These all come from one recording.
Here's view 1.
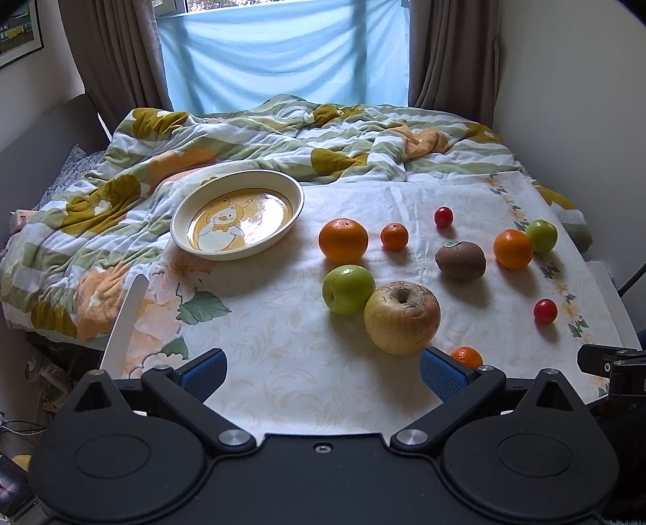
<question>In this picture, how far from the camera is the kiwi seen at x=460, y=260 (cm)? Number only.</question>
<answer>31.8</answer>
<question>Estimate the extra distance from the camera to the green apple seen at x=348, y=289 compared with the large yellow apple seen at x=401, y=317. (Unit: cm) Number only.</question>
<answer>4.3</answer>
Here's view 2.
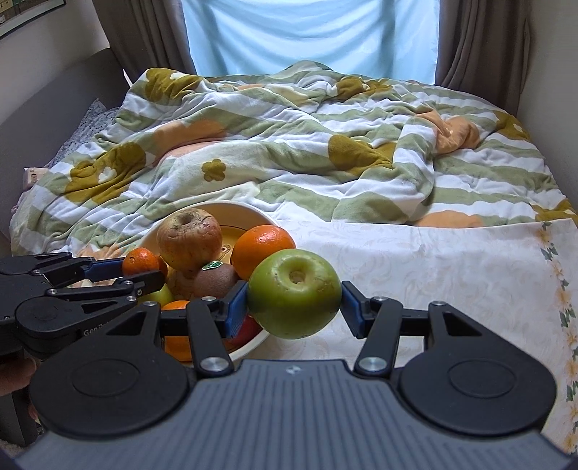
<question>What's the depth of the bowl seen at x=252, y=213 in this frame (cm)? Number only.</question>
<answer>29.7</answer>
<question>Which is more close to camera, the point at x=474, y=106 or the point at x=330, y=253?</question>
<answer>point at x=330, y=253</answer>
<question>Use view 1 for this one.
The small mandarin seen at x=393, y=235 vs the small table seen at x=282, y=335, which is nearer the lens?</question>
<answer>small table</answer>
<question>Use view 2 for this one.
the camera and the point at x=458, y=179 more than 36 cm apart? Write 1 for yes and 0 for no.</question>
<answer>1</answer>
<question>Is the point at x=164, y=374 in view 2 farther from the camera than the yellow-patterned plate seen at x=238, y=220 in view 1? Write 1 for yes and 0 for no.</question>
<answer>0</answer>
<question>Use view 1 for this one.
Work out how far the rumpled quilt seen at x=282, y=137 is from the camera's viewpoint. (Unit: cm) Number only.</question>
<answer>92.1</answer>
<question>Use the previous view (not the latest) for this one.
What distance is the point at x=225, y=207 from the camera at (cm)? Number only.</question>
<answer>44.4</answer>
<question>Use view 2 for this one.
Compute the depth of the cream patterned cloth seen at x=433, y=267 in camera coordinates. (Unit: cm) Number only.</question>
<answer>26.1</answer>
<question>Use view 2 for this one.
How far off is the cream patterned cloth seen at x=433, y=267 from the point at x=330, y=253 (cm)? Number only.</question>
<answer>11.6</answer>
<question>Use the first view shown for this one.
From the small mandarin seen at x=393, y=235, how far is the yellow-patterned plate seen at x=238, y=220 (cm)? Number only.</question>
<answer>22.1</answer>
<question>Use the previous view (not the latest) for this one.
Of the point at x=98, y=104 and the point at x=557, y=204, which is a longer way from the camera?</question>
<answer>point at x=98, y=104</answer>
